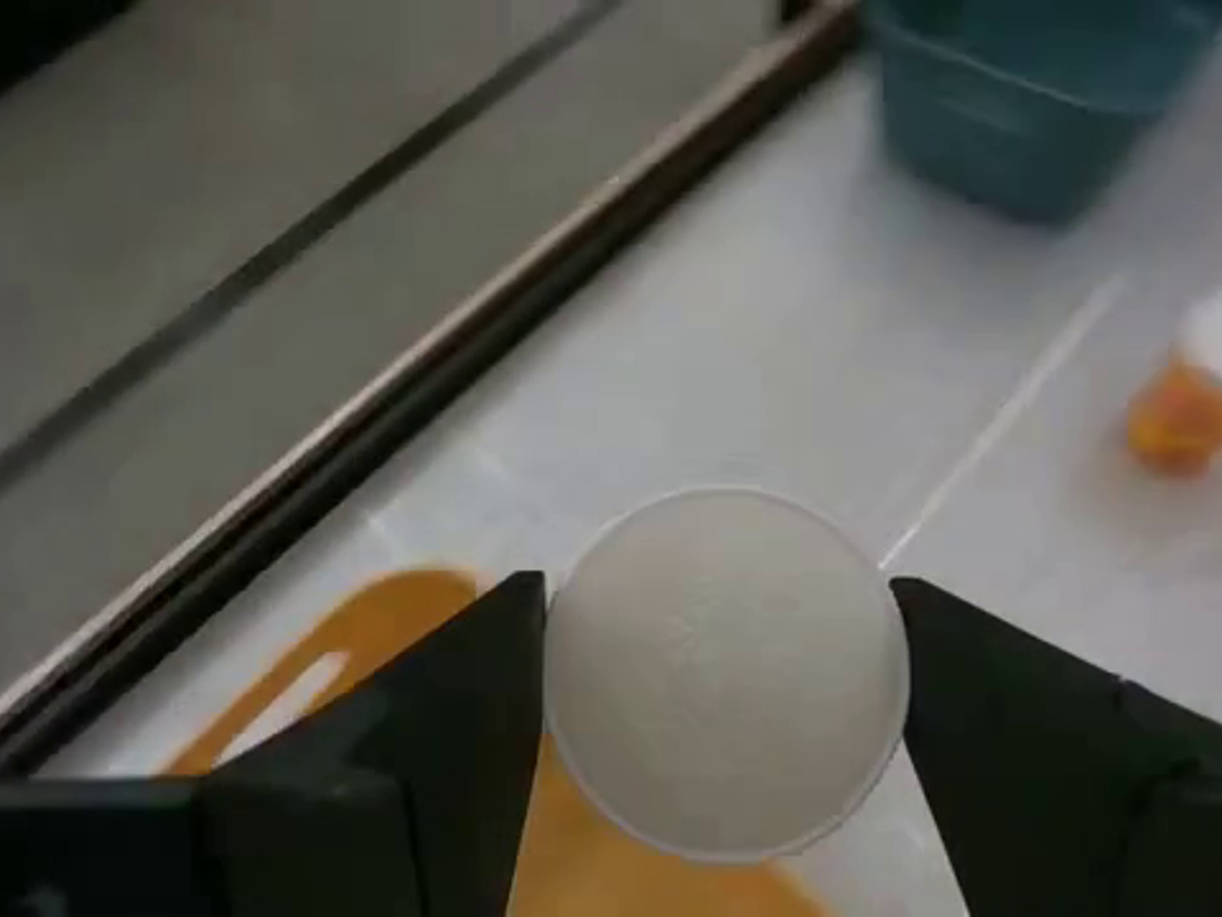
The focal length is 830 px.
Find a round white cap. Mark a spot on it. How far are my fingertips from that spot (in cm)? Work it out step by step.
Where the fingertips would meet: at (722, 610), depth ≈ 11.0 cm
Round white cap: at (726, 658), depth ≈ 10.5 cm
Forward = object depth − fingertip depth = 10.5 − 11.0 = -0.5 cm
Right of the fingertips ≈ 0.0 cm
Down from the fingertips ≈ 0.5 cm
Total distance = √(forward² + right² + down²) = √((-0.5)² + 0.0² + 0.5²) = 0.7 cm
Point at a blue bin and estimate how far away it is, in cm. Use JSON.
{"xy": [1065, 105], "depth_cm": 32.6}
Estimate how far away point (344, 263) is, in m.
1.557
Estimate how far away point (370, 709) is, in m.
0.069
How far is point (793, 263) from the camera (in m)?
0.397
